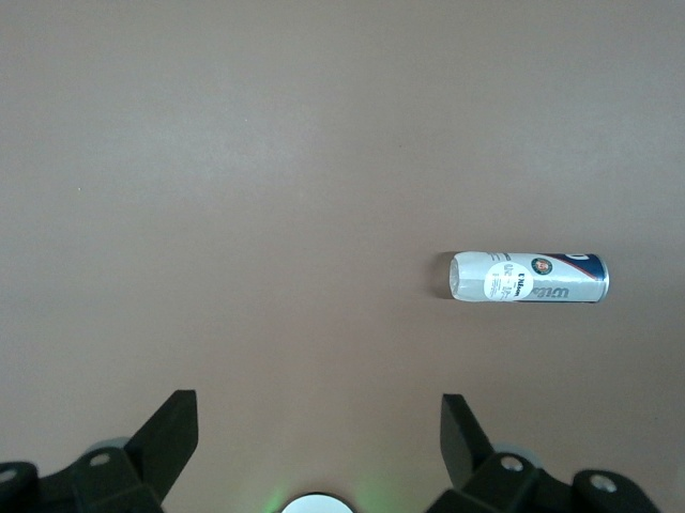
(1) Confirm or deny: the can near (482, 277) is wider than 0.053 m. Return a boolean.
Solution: True
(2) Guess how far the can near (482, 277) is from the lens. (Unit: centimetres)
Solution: Maybe 59.0 cm.
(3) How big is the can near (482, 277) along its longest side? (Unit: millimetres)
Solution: It measures roughly 222 mm.
